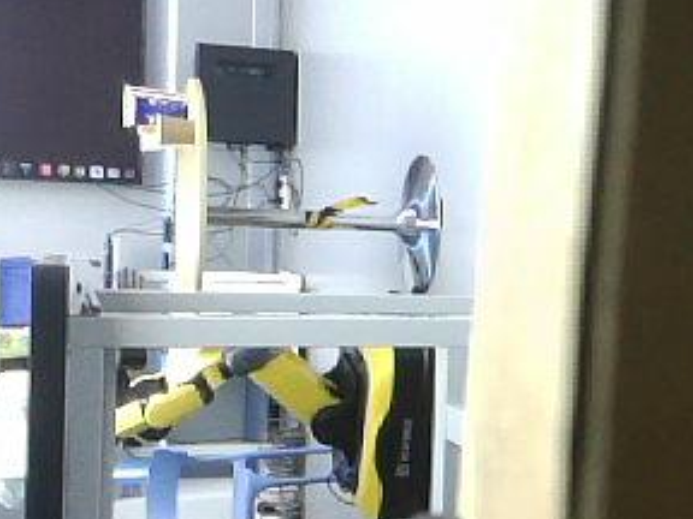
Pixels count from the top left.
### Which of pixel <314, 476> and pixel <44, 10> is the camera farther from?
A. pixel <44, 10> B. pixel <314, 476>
A

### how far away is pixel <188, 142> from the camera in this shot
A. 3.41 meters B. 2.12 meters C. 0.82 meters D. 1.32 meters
A

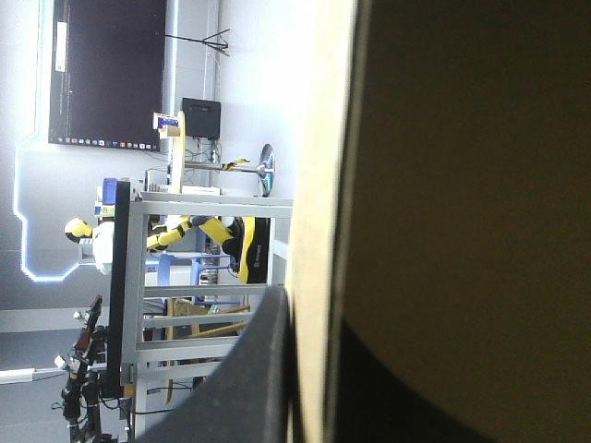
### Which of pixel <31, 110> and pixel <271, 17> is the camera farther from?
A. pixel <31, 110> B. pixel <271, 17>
A

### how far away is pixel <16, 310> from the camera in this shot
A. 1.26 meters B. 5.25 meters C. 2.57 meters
B

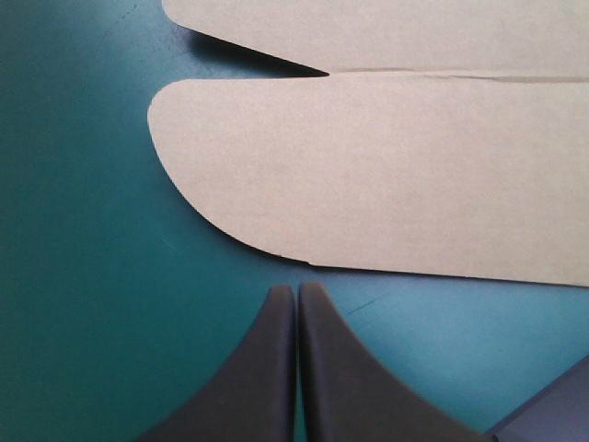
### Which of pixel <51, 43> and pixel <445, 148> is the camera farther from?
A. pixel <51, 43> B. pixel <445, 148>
A

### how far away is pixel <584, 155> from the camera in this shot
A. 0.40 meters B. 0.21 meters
B

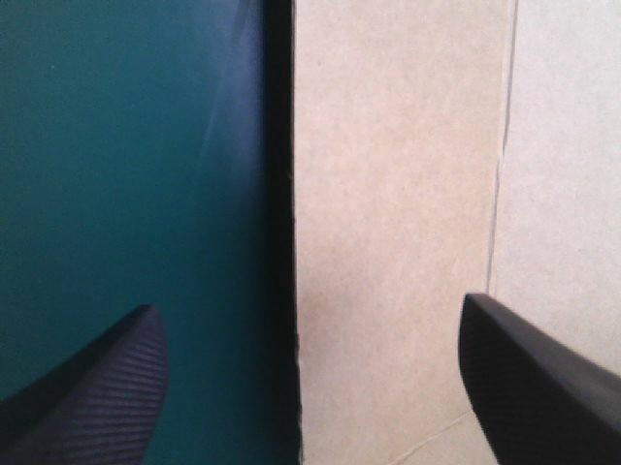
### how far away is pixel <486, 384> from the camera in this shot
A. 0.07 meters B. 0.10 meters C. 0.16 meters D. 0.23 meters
B

